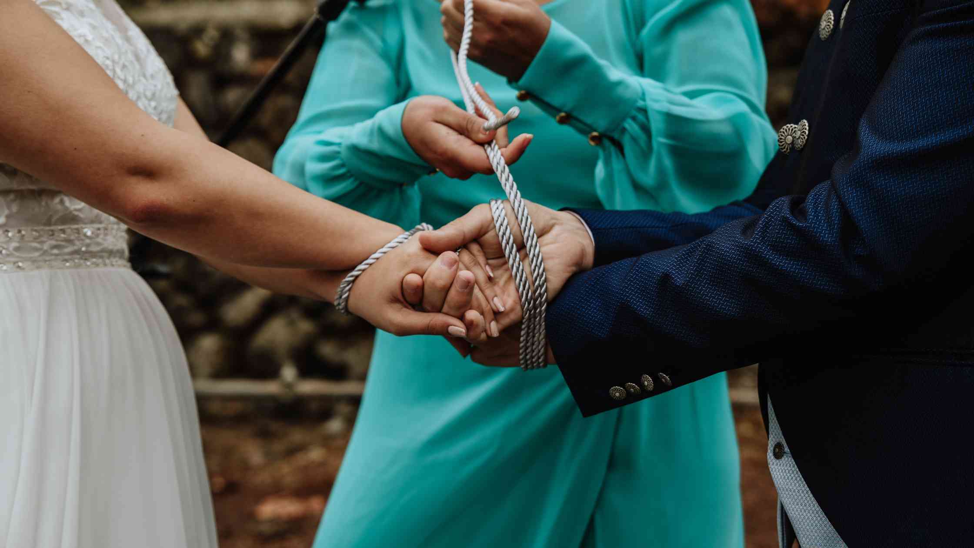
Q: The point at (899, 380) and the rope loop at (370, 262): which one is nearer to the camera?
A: point at (899, 380)
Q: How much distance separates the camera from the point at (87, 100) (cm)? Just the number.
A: 98.4
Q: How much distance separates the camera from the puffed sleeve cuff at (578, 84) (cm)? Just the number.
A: 115.2
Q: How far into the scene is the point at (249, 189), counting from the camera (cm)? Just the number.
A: 104.0
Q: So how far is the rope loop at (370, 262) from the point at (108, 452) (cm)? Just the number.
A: 24.9
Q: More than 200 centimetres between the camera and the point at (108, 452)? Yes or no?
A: no
